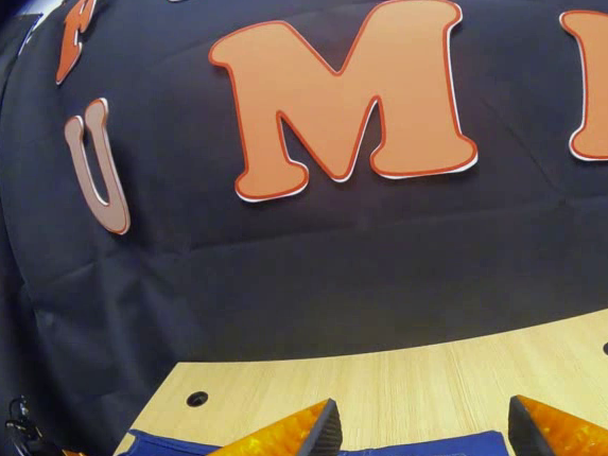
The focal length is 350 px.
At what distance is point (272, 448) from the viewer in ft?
0.333

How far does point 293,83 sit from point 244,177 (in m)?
0.175

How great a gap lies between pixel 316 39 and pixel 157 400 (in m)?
0.867

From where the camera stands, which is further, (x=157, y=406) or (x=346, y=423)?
(x=157, y=406)

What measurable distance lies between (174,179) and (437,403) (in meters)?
0.614

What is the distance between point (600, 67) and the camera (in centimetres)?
32.0

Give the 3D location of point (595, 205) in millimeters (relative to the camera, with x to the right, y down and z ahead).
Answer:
(479, -59, 415)

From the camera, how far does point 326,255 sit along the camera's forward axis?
0.560 metres

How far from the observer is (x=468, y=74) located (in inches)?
15.53

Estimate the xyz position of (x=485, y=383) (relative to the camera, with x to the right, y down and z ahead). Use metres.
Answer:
(0.294, 0.305, 0.463)

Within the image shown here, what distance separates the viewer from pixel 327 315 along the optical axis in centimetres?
62.1

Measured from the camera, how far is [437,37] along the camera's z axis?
0.381 metres

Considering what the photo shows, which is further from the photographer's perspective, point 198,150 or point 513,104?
point 198,150

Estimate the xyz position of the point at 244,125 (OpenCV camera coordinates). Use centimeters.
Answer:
(-9.8, -17.1, 48.7)

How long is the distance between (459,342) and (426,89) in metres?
0.542

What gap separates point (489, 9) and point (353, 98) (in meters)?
0.259

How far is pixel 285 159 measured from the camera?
1.630ft

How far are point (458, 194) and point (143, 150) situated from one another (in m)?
0.538

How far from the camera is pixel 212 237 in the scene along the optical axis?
58.9cm

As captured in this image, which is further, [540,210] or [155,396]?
[155,396]

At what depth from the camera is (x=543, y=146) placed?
40.6cm
